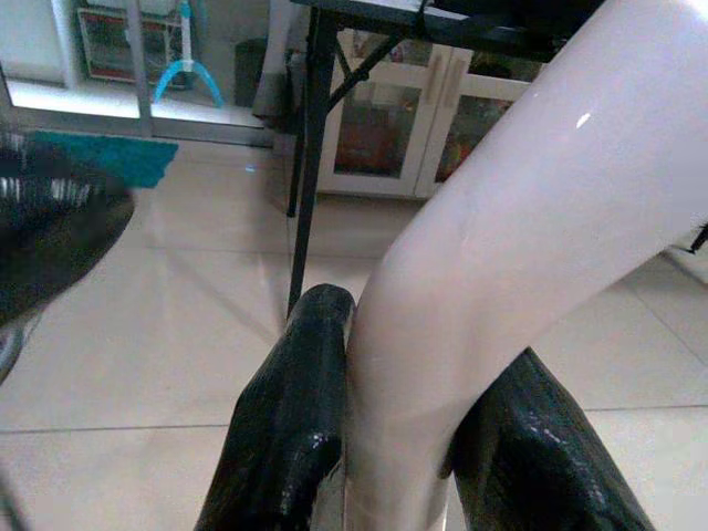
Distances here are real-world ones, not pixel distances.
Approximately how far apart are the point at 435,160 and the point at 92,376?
3.343 feet

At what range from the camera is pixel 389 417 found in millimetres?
65

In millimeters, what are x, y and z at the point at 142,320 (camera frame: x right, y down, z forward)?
(-434, 123, 924)

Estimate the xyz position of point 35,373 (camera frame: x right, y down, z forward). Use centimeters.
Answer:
(-57.4, 20.5, 81.0)

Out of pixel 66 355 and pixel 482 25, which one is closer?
pixel 482 25

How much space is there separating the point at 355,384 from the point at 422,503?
0.027 metres

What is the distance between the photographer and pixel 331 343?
67 millimetres

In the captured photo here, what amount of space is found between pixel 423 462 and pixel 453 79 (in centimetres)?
126.8

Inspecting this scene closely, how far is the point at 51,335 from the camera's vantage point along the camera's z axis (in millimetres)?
869

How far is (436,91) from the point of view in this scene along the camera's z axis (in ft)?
3.976

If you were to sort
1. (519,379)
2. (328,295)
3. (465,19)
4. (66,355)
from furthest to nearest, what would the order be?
1. (66,355)
2. (465,19)
3. (328,295)
4. (519,379)

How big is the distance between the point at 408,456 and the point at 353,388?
1.4 cm

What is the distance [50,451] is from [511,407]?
0.875 m

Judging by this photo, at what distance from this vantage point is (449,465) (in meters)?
0.071

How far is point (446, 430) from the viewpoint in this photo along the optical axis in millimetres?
65

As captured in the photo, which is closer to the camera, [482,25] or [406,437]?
[406,437]

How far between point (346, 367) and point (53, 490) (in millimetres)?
819

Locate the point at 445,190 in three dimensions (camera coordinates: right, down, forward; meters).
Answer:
(0.013, -0.010, 0.062)

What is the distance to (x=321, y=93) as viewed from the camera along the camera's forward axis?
2.235 feet

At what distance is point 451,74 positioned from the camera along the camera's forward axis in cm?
119.1

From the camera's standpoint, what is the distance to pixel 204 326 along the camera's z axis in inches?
36.81

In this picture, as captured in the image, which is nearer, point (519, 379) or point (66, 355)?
point (519, 379)

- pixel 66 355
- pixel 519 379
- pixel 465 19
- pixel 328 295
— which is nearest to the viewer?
pixel 519 379
